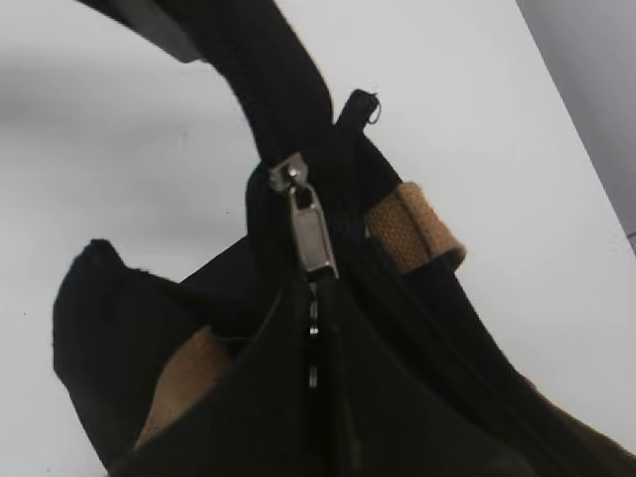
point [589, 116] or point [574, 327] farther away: point [589, 116]
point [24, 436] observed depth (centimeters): 27.0
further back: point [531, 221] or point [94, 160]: point [531, 221]
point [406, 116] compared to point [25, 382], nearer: point [25, 382]
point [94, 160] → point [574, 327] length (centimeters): 38.0
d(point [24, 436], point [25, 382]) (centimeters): 2.9
